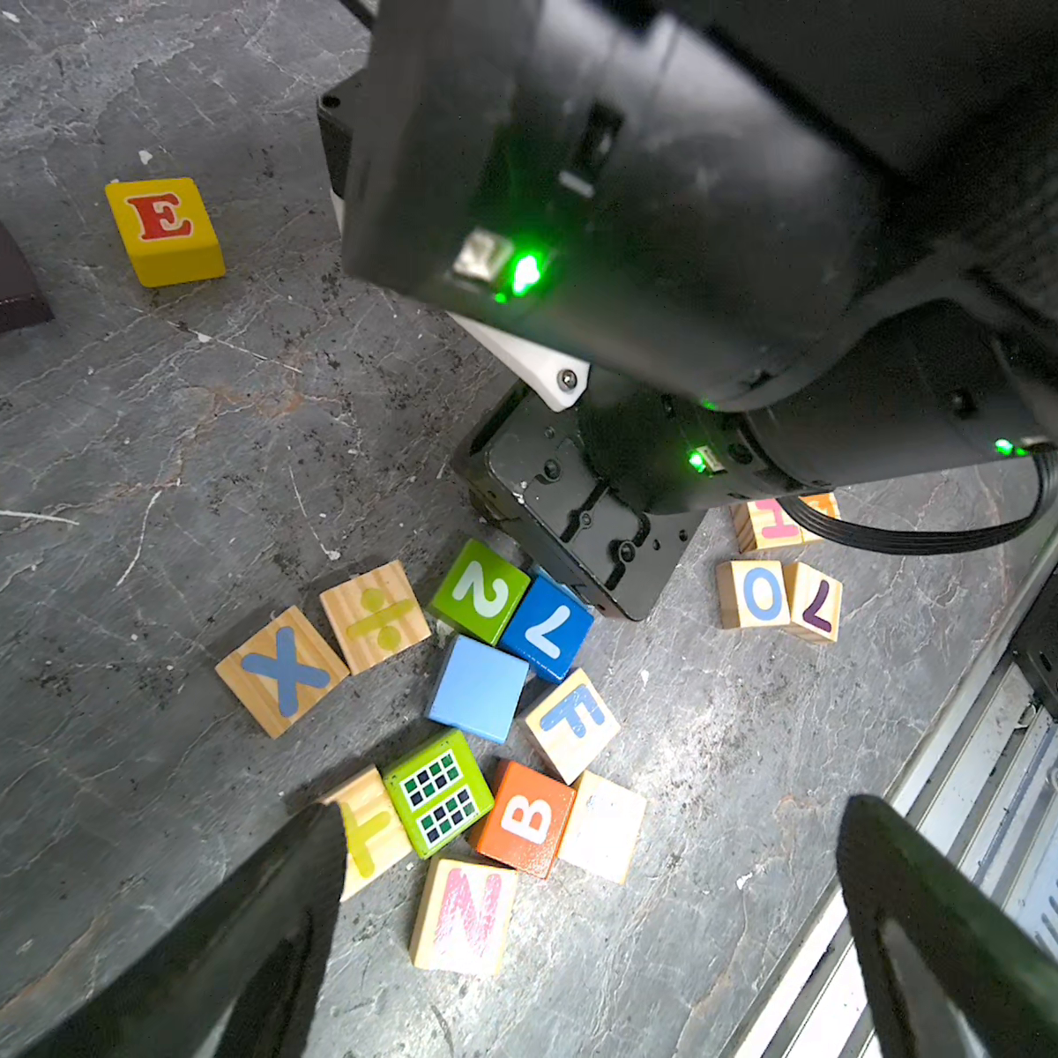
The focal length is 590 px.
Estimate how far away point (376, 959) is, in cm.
19.8
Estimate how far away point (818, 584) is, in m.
0.298
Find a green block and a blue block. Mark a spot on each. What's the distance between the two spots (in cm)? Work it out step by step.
Green block: pixel (439, 791), depth ≈ 20.2 cm
Blue block: pixel (480, 685), depth ≈ 22.1 cm
Difference in the image plane ≈ 3.1 cm
Depth difference = 22.1 - 20.2 = 1.9 cm
Straight-line distance = sqrt(difference in the image plane^2 + depth difference^2) = sqrt(3.1^2 + 1.9^2) = 3.6 cm
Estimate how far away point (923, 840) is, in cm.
8.1
